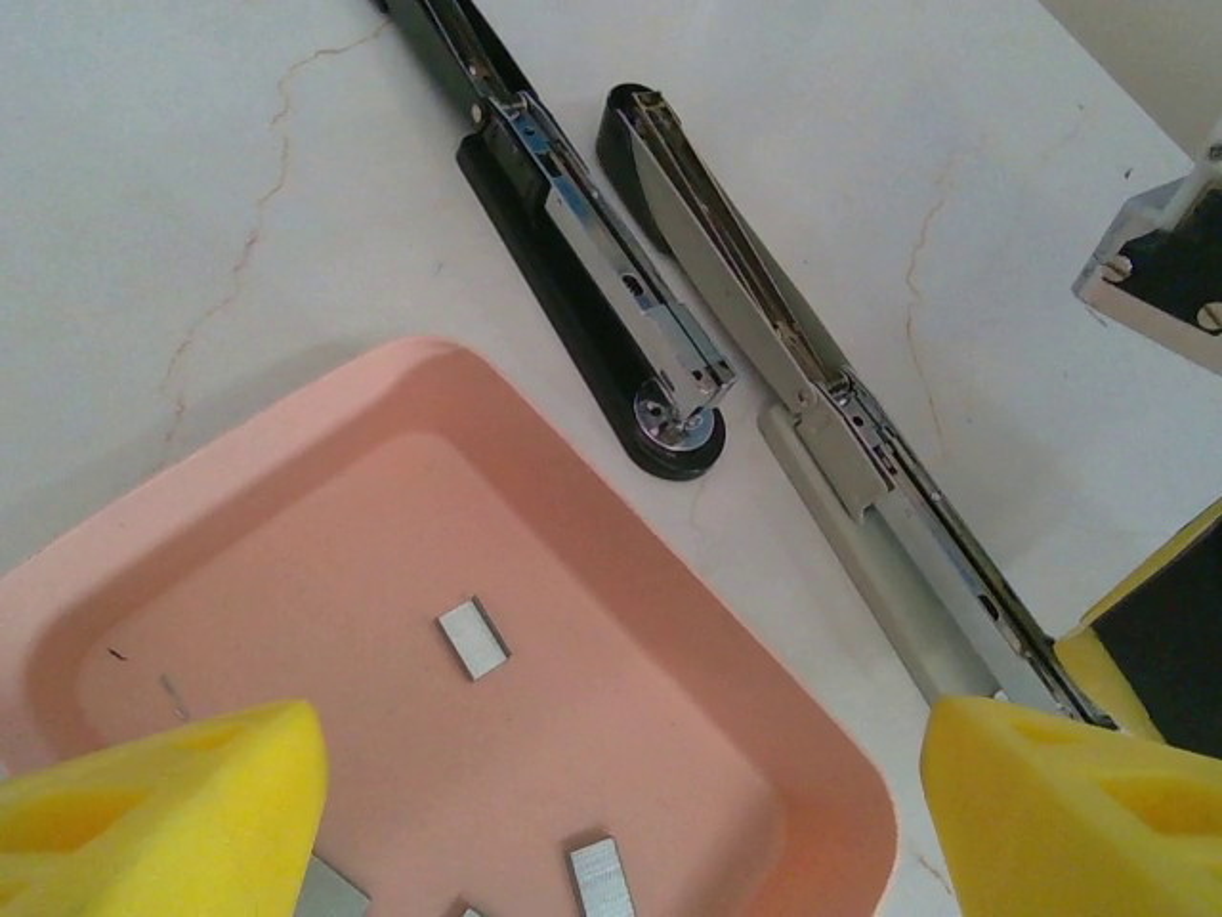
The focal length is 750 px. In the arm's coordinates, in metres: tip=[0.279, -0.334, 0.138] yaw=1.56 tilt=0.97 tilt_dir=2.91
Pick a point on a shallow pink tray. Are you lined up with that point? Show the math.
Shallow pink tray: at (291, 564)
Going straight down, the gripper lands at: (484, 798)
Error right in the image ≈ -0.058 m
Error up in the image ≈ 0.057 m
Image right, in the arm's axes = (cos(yaw), sin(yaw)) = (cos(1.56), sin(1.56)) = (0.011, 1.000)
Image up, in the arm's axes = (-sin(yaw), cos(yaw)) = (-1.000, 0.011)
Move = error right · image right + error up · image up = -0.058 · (0.011, 1.000) + 0.057 · (-1.000, 0.011) = (-0.058, -0.057) m
New position = tip + move = (0.279, -0.334) + (-0.058, -0.057) = (0.221, -0.391) m
Length of the move = √((-0.058)² + (-0.057)²) = 0.081 m
Lined up (within 0.02 m)? 0.081 ≥ 0.02, so no
